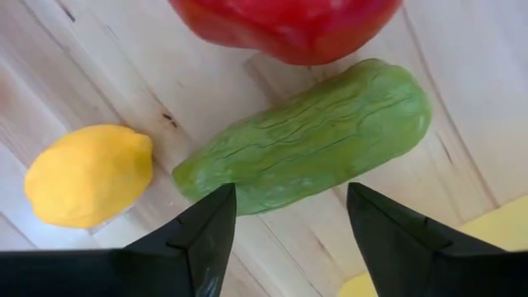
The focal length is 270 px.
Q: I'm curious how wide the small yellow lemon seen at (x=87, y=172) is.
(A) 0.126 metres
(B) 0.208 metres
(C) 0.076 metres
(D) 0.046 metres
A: D
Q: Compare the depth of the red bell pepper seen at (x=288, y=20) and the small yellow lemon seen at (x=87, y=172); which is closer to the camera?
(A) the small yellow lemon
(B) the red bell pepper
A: B
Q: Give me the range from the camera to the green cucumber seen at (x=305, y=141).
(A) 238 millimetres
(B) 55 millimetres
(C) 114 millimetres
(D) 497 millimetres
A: C
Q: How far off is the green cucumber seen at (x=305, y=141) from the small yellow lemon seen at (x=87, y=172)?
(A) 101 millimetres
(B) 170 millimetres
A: A
